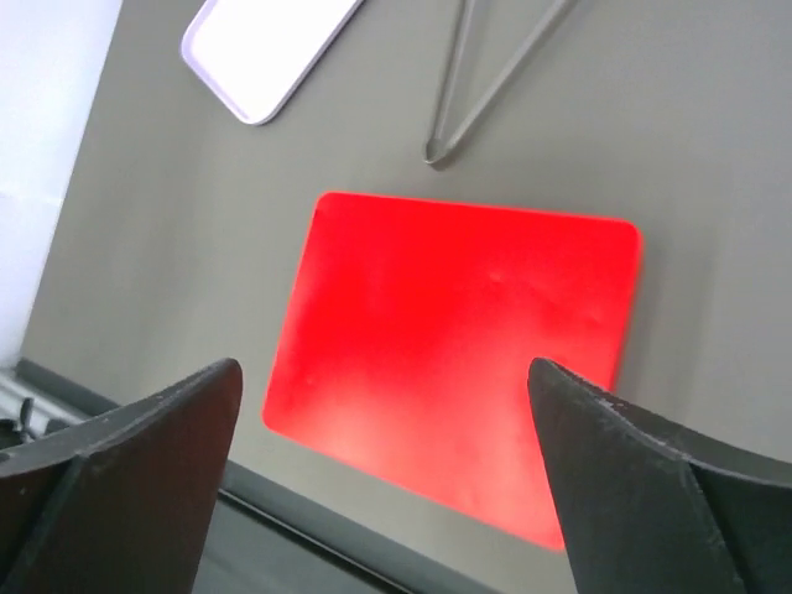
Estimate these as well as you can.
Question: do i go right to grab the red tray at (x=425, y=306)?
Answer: Yep.

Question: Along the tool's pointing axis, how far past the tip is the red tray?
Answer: I'd say 5.4 inches.

